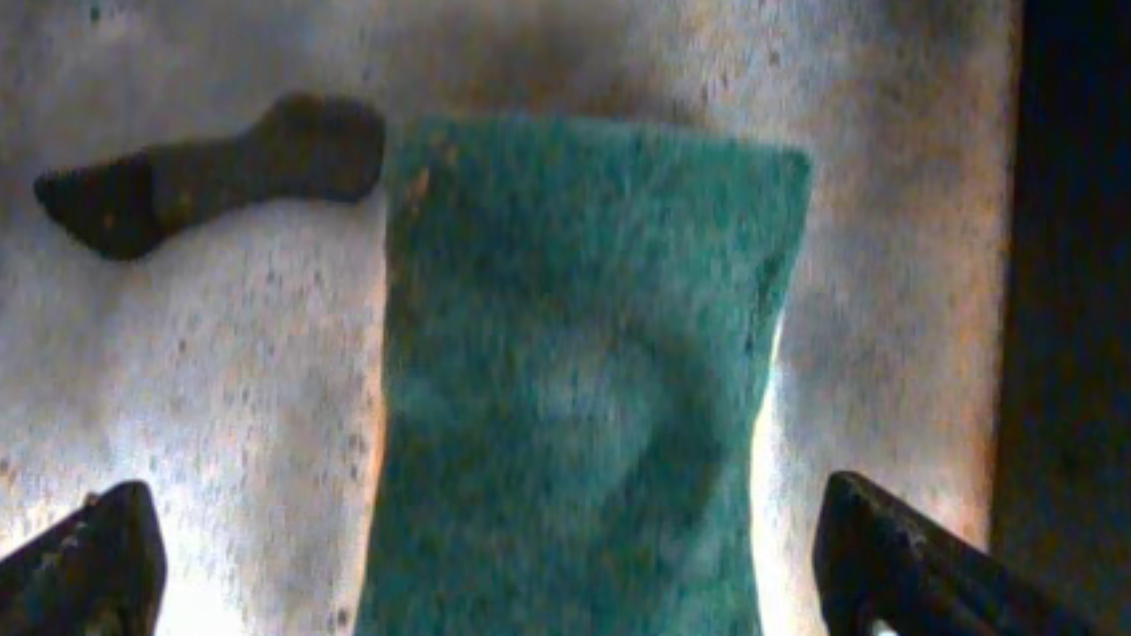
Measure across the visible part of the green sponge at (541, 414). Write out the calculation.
Physical size ≈ 4.7 cm
Opposite edges: (386, 402), (752, 431)
Size in pixels = √((752 − 386)² + (431 − 402)²) = 367 px
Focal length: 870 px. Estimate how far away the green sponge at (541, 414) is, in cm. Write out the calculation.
Depth = focal length × physical size ÷ size in pixels = 870 × 4.7 ÷ 367 = 11.1 cm
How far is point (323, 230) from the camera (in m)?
0.140
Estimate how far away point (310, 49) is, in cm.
14.3
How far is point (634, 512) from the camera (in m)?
0.107
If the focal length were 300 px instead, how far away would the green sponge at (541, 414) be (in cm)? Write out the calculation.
Depth = focal length × physical size ÷ size in pixels = 300 × 4.7 ÷ 367 = 3.8 cm
